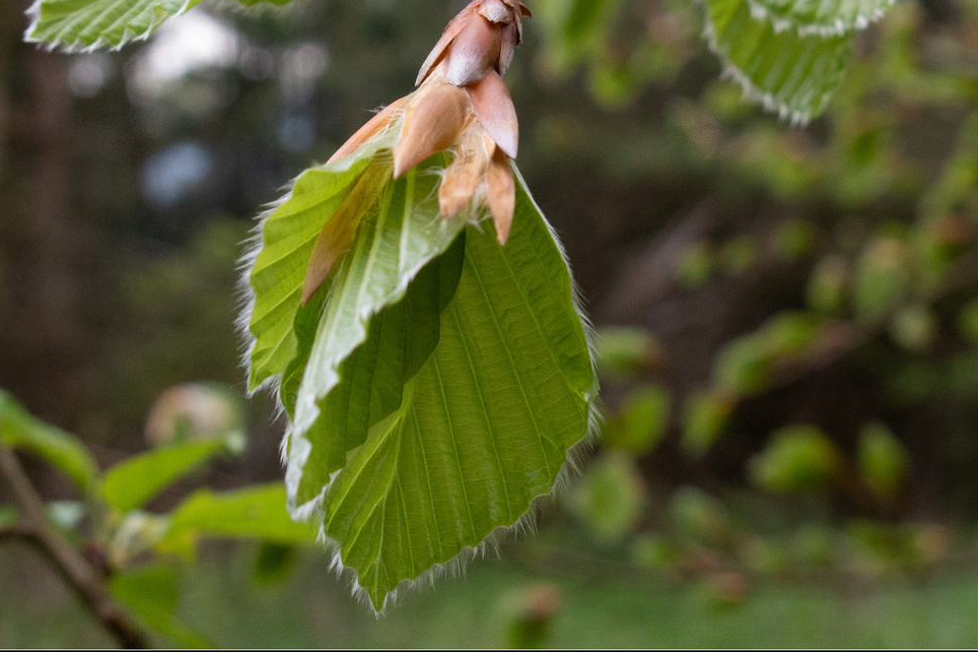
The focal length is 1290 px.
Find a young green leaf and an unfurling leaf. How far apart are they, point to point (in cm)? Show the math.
Young green leaf: pixel (472, 417), depth ≈ 12.3 cm
Unfurling leaf: pixel (423, 324), depth ≈ 12.0 cm
Gap in the image plane ≈ 1.0 cm
Depth gap = 12.3 - 12.0 = 0.3 cm
Distance = sqrt(gap in the image plane^2 + depth gap^2) = sqrt(1.0^2 + 0.3^2) = 1.0 cm
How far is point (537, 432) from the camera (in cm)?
12.2
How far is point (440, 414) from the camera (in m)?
0.123
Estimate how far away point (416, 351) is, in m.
0.121
